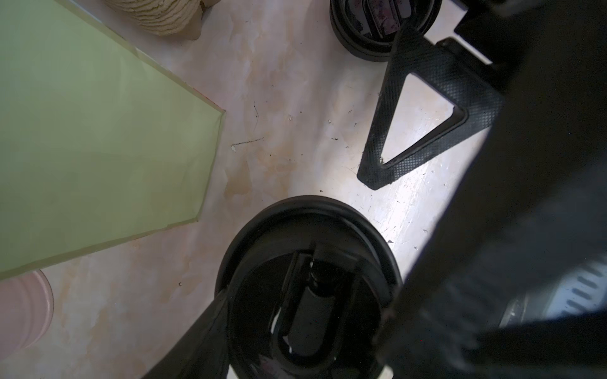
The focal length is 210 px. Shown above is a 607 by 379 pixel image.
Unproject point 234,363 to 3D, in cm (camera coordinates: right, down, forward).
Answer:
(-3.0, 7.1, 8.8)

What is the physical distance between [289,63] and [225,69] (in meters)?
0.07

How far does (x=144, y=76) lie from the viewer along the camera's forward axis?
0.12m

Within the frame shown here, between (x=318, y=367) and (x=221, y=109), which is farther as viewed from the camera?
(x=221, y=109)

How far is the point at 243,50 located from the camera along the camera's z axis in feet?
0.72

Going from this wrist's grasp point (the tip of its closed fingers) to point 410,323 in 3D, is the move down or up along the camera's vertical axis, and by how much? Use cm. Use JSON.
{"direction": "up", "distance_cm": 2.4}

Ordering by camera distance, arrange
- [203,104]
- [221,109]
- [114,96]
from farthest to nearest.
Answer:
[221,109] → [203,104] → [114,96]

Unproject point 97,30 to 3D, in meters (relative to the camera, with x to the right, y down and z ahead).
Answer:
(-0.090, -0.060, 0.091)

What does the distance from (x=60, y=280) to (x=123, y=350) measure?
0.325 feet

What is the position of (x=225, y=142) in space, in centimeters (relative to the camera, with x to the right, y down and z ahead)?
(-8.5, -3.7, 21.9)

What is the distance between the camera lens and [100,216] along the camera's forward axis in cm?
11.2

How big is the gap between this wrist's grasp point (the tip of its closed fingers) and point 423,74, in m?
0.12

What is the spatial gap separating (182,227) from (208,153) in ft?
0.27

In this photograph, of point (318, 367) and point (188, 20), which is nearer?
point (318, 367)

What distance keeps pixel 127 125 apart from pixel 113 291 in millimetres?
211

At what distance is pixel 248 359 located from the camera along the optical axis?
0.288 ft

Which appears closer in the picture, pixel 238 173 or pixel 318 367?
pixel 318 367

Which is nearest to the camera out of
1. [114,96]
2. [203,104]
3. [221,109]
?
[114,96]

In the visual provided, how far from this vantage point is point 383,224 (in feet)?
0.69

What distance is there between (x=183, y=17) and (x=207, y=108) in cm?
7.0

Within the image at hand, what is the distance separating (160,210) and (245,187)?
78mm

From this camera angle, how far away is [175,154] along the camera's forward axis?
0.15 metres

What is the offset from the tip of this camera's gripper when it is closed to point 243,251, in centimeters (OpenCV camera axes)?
(-2.9, -2.0, 0.4)

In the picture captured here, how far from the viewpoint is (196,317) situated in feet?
0.72

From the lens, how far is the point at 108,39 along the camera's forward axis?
96mm

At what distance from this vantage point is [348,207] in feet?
0.32

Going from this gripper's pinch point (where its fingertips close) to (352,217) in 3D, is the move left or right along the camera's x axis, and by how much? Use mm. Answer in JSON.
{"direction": "right", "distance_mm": 22}
